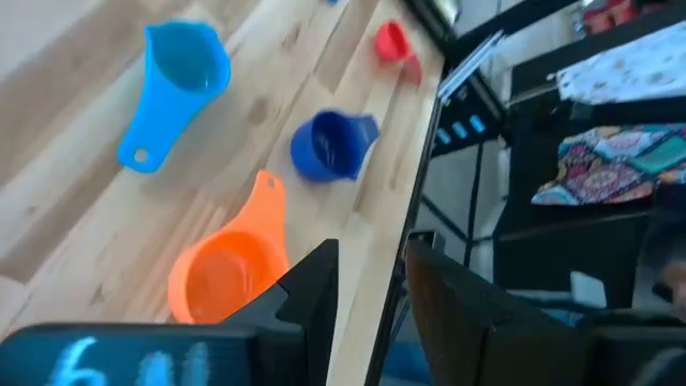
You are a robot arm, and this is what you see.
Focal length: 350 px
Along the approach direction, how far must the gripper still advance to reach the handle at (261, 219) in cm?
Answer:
Approx. 16 cm
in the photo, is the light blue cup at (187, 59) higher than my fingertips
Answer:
Yes
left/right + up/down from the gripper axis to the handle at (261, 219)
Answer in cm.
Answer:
Left 8 cm, down 6 cm
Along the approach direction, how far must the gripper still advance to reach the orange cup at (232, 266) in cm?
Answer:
Approx. 17 cm
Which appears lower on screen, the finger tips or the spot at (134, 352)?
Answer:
The spot at (134, 352)
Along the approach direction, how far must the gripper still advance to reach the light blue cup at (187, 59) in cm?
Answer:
Approx. 22 cm
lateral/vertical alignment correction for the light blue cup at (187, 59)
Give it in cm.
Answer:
Left 15 cm, up 6 cm
